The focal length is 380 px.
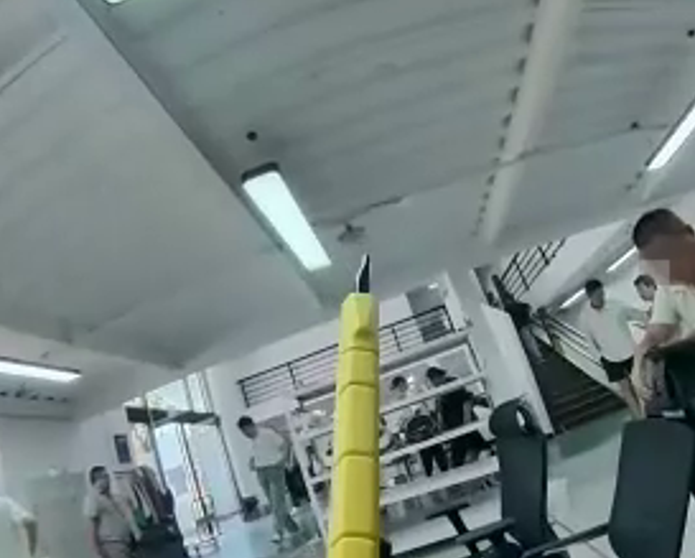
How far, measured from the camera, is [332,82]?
200.0cm

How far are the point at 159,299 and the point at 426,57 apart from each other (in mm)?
2767

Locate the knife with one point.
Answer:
[350, 472]

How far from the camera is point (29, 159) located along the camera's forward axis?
162.0 cm

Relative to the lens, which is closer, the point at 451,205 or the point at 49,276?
the point at 49,276

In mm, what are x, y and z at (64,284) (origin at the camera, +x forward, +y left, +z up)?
(2534, 2097, 52)

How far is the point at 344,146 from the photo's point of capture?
246.6 centimetres

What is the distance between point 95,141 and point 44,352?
2718 millimetres

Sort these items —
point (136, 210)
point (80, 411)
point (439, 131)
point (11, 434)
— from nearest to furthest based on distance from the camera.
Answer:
point (136, 210), point (439, 131), point (11, 434), point (80, 411)

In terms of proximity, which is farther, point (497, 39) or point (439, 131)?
point (439, 131)

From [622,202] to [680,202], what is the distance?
4.271 ft

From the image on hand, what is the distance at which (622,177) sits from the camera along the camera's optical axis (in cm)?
382.9

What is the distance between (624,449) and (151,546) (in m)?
3.657

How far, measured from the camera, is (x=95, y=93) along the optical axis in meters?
1.529

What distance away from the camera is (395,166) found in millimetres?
2809

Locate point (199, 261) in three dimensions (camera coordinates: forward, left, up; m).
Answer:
(2.997, 1.167, 0.168)

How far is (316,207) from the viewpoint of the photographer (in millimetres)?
2950

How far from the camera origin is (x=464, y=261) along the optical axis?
13.891 feet
